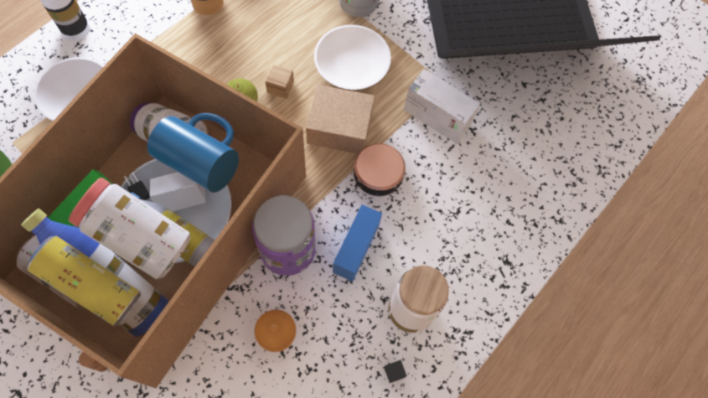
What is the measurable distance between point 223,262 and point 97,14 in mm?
584

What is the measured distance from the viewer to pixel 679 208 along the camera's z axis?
1.770 metres

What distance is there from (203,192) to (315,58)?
31.2cm

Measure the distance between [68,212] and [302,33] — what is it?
1.704ft

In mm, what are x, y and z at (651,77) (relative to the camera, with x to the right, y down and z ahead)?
(552, -225, 1130)

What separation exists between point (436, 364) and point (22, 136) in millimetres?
778

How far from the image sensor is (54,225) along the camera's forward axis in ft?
2.657

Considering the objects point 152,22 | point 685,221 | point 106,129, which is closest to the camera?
point 106,129

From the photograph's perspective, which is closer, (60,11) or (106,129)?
(106,129)

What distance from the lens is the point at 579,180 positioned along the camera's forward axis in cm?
104.5

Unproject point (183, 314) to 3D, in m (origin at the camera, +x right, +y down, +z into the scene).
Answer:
(-0.230, 0.156, 0.822)

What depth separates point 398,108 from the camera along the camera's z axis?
108.1 cm

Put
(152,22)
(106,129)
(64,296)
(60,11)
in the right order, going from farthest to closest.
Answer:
(152,22), (60,11), (106,129), (64,296)

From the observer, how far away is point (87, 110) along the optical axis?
90.0 cm

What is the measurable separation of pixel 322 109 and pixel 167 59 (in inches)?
9.95

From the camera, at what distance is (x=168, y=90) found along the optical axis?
1027 millimetres

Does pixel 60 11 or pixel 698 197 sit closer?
pixel 60 11

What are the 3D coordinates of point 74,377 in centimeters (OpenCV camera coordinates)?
(-40.7, 26.0, 88.9)

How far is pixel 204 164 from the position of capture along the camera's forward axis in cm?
82.7

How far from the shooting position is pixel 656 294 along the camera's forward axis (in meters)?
1.670

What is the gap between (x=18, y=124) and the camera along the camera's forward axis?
1.037 m

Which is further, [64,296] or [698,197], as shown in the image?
[698,197]

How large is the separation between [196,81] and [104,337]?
0.407m
